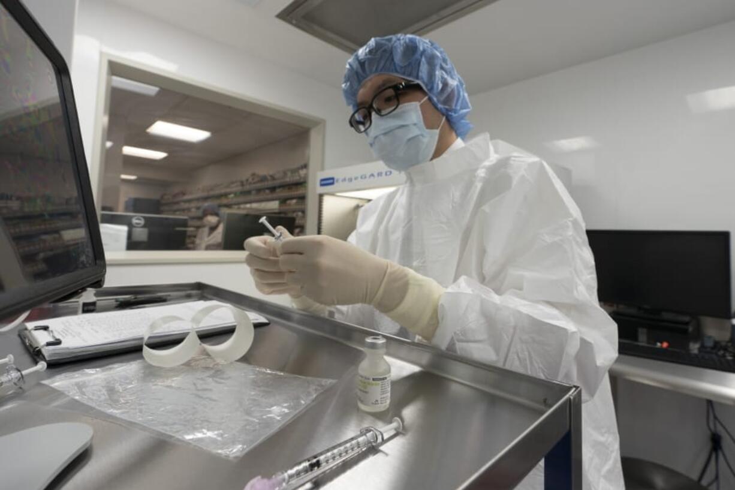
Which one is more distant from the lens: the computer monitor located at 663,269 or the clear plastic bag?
The computer monitor
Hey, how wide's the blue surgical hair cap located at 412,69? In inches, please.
9.1 in
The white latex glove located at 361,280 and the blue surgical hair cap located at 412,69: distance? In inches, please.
17.1 in
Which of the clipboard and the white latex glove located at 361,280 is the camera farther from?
The white latex glove
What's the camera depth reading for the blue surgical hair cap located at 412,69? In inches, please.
30.6 in
